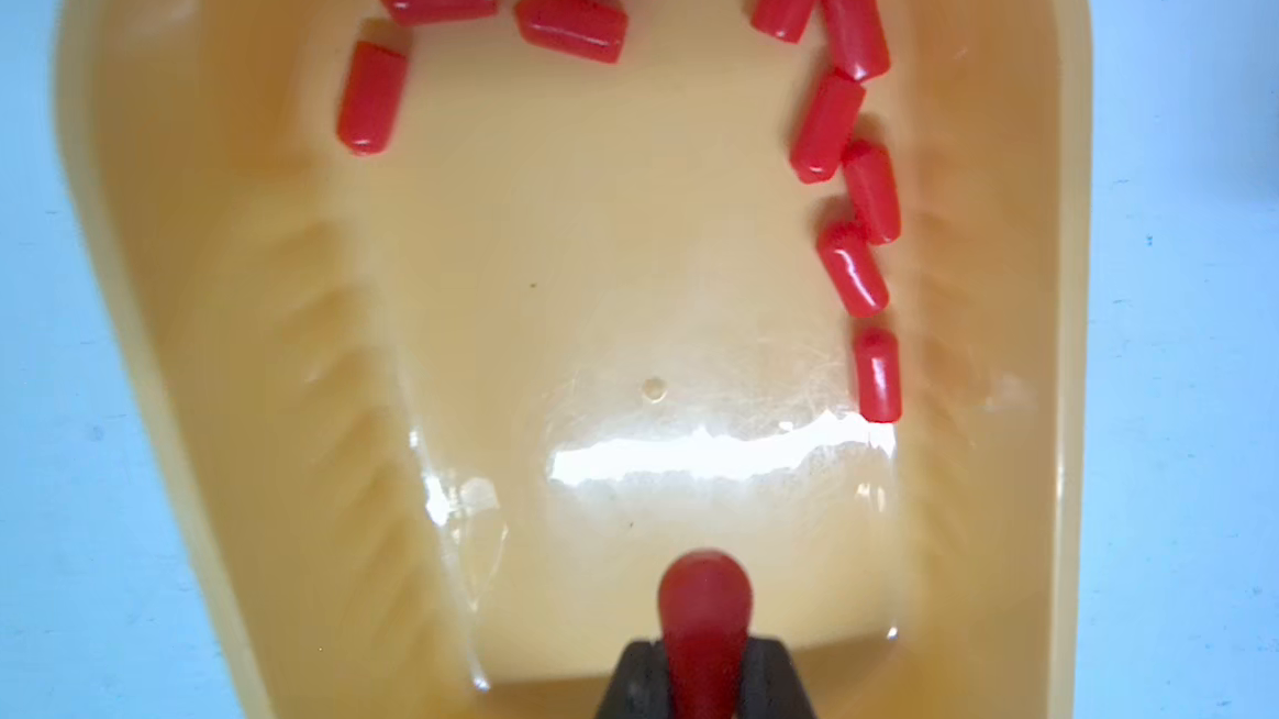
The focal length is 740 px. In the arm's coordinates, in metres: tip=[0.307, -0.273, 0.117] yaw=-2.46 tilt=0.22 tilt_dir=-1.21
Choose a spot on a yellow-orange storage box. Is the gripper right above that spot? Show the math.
Yellow-orange storage box: at (203, 314)
Going straight down, the gripper lands at: (711, 674)
Gap right in the picture ~ -0.088 m
Gap up in the picture ~ 0.029 m
Picture right, in the arm's axes = (cos(yaw), sin(yaw)) = (cos(-2.46), sin(-2.46)) = (-0.777, -0.630)
Picture up, in the arm's axes = (-sin(yaw), cos(yaw)) = (0.630, -0.777)
Move = gap right * picture right + gap up * picture up = -0.088 * (-0.777, -0.630) + 0.029 * (0.630, -0.777) = (0.087, 0.033) m
Goal = tip + move = (0.307, -0.273) + (0.087, 0.033) = (0.394, -0.240) m
Length of the move = sqrt(0.087**2 + 0.033**2) = 0.093 m
Lined up (within 0.02 m)? 0.093 >= 0.02, so no
